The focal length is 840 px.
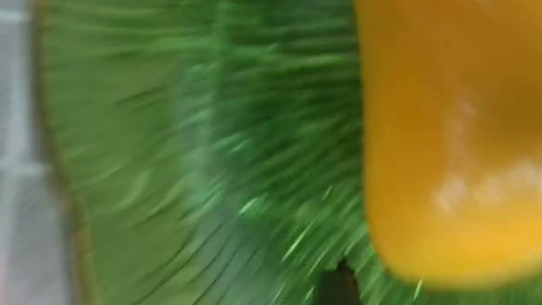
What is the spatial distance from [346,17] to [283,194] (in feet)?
0.164

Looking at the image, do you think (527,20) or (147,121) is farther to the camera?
(147,121)

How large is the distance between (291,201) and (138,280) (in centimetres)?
4.5

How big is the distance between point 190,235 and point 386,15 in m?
0.083

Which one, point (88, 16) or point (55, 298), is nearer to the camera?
point (88, 16)

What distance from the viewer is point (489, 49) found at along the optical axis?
0.146 meters

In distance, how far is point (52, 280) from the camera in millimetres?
232

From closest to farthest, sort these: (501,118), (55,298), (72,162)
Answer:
(501,118) → (72,162) → (55,298)

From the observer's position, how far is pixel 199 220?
213 millimetres

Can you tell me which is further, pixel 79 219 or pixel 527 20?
pixel 79 219

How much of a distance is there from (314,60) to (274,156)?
0.028m

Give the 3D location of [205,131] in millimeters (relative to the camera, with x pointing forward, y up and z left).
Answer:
(219, 6, 17)

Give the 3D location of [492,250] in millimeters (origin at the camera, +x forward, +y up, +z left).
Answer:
(145, -17, -38)

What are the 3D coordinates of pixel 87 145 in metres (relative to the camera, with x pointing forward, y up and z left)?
(0.198, 0.002, 0.043)

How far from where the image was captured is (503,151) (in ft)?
0.468

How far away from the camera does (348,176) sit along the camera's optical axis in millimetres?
221

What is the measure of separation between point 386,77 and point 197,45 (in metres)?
0.078

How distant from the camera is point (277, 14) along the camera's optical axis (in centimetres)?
22.4

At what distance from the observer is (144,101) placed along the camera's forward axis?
0.210m

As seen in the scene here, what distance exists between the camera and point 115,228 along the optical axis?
20.1 centimetres

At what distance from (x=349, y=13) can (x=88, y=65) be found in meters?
0.071

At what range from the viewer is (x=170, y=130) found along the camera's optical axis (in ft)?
0.702

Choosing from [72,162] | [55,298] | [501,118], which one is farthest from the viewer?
[55,298]
